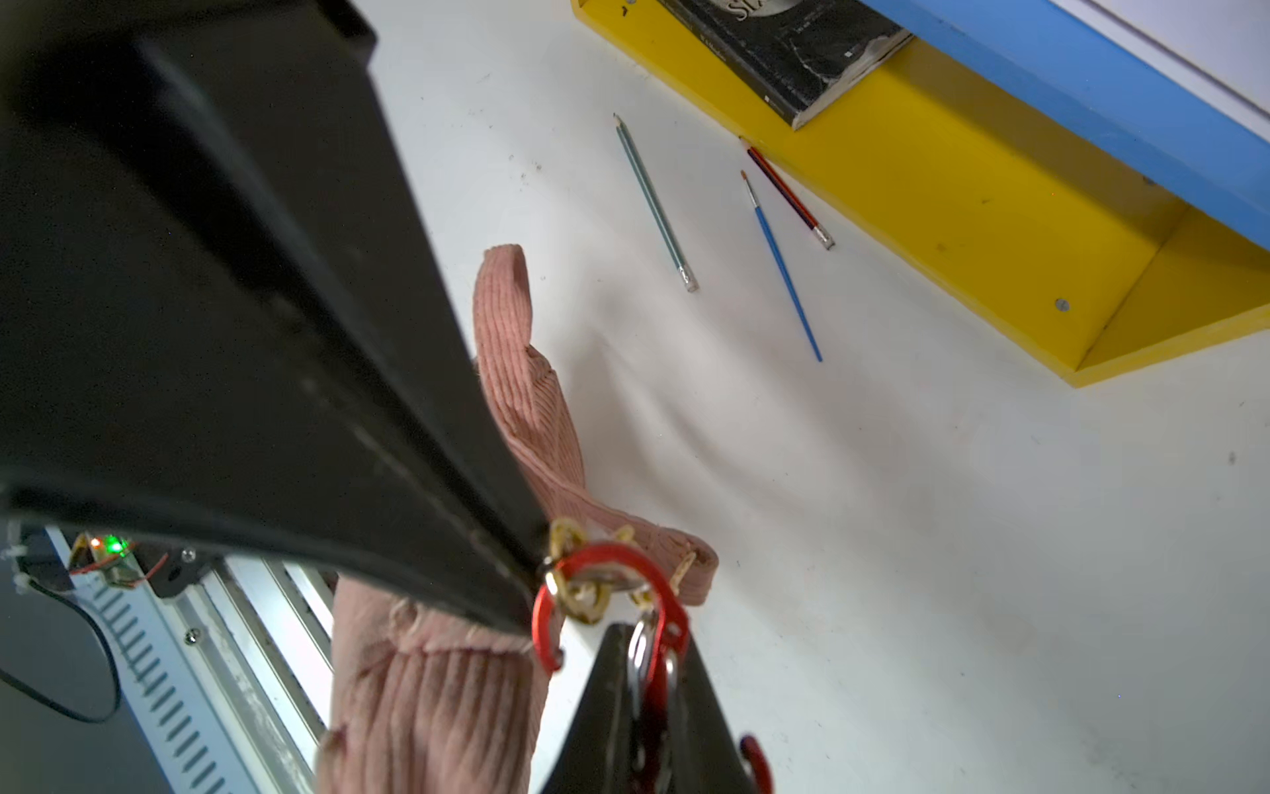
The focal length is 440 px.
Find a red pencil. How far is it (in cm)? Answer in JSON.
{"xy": [756, 155], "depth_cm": 36.7}
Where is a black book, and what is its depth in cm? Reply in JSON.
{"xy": [800, 47], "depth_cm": 35.9}
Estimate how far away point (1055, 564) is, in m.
0.289
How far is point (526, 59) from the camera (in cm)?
41.1
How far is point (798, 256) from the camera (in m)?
0.349
